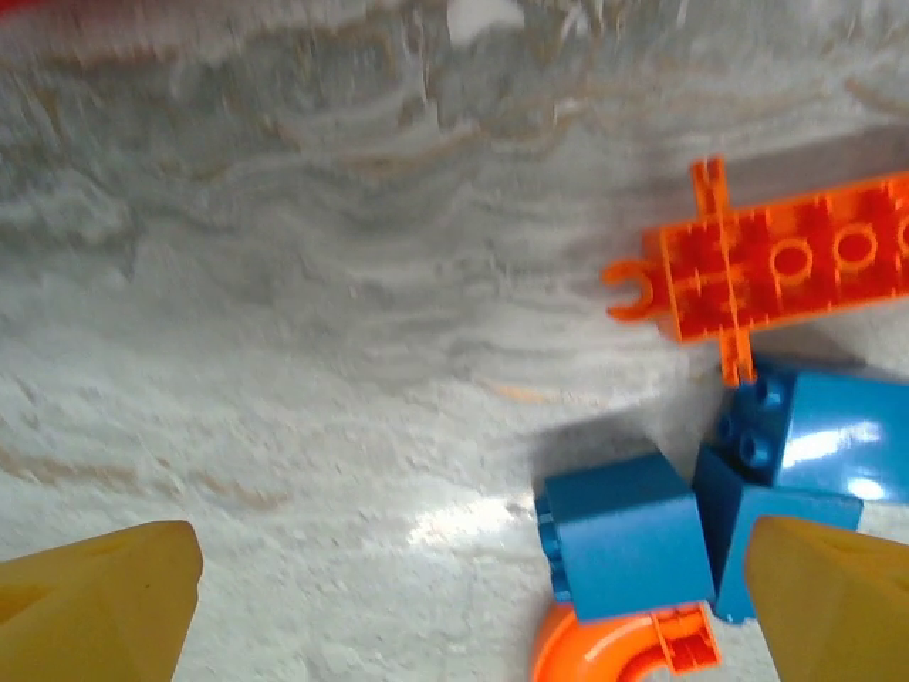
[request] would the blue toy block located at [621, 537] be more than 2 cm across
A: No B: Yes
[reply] B
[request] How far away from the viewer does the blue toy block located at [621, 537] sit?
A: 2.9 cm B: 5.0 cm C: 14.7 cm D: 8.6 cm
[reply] C
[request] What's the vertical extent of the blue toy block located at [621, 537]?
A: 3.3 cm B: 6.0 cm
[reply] A
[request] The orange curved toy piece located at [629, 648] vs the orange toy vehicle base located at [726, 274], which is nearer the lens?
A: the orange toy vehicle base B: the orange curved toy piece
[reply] A
